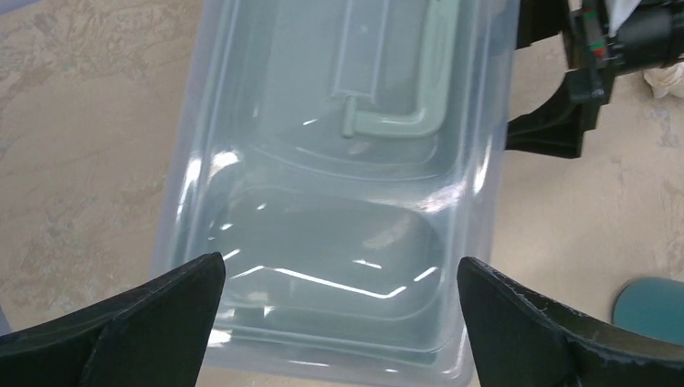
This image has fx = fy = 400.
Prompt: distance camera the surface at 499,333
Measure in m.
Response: ~0.103 m

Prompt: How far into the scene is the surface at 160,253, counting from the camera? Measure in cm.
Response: ~41.9 cm

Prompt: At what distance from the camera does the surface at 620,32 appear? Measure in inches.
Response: ~9.6 in

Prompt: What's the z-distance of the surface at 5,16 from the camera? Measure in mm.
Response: ~434 mm

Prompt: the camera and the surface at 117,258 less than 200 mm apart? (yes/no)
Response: no

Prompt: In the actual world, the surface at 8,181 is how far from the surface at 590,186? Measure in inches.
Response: ~25.2 in

